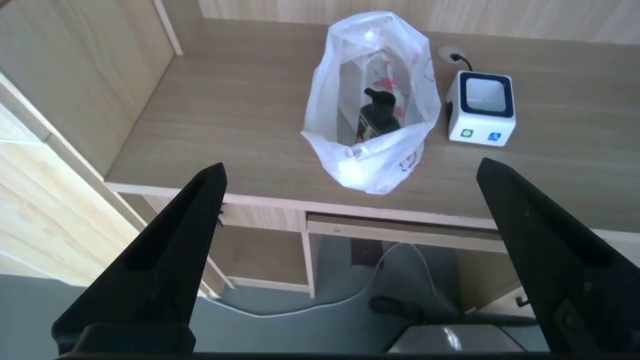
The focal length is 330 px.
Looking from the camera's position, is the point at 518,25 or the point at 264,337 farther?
the point at 264,337

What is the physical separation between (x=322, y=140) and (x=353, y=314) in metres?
0.785

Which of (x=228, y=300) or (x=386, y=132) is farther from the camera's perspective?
(x=228, y=300)

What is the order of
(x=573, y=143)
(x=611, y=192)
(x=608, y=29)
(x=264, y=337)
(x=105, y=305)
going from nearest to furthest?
(x=105, y=305) < (x=611, y=192) < (x=573, y=143) < (x=608, y=29) < (x=264, y=337)

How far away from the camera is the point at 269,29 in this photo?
29.26 inches

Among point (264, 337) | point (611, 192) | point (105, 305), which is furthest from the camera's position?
point (264, 337)

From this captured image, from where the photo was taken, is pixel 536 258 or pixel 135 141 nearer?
pixel 536 258

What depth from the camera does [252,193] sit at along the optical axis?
50.2 centimetres

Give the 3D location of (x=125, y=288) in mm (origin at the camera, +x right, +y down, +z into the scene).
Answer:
(-44, 23, 77)

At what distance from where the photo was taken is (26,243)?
2.490 feet

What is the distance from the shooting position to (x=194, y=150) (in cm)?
55.1

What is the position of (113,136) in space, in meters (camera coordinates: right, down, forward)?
(-0.324, -0.082, 0.532)

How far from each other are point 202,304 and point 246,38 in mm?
826

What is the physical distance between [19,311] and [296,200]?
1.191 meters

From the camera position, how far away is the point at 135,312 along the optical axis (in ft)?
0.242

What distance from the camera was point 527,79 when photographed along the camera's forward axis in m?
0.651

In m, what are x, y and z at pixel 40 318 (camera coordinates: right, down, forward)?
(-0.900, 0.425, 1.096)

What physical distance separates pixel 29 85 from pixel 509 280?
97.1cm

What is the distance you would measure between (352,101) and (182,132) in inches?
11.83

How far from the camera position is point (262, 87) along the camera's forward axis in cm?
63.8

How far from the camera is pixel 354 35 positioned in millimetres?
594

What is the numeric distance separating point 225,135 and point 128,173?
0.161 m

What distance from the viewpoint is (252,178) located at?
519 mm
